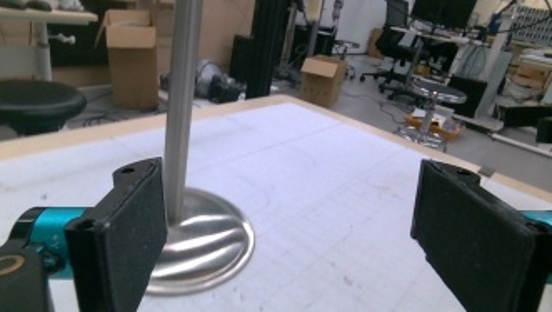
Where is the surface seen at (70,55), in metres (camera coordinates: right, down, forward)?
(-1.339, -0.653, 2.290)

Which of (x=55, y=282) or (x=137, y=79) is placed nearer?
(x=55, y=282)

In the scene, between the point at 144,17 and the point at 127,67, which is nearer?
the point at 127,67

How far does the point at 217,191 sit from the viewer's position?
1.279 ft

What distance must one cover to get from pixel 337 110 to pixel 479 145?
3.583 ft

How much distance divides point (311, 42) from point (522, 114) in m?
3.319

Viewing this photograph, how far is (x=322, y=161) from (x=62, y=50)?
233.3cm

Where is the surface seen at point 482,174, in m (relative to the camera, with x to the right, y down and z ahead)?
(0.349, 0.031, 0.630)

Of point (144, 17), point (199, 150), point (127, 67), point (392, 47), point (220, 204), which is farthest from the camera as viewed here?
point (392, 47)

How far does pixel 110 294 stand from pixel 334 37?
3946 millimetres

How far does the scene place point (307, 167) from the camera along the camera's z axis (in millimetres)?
483

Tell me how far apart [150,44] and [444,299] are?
6.914ft

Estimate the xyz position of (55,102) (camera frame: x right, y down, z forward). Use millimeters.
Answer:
(-670, -163, 1063)

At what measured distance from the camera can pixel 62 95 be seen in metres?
1.117

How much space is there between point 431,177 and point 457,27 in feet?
12.697

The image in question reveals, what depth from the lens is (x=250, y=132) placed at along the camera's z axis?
1.848ft

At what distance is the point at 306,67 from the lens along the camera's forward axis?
302.7cm

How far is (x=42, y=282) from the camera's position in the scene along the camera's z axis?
2.23 inches

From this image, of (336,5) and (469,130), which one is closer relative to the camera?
(469,130)

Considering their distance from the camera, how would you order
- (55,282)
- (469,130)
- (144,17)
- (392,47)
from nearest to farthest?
1. (55,282)
2. (144,17)
3. (469,130)
4. (392,47)

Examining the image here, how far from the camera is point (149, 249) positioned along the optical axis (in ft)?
0.291

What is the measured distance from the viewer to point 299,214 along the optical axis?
37.9 centimetres

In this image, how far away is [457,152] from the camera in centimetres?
259.7
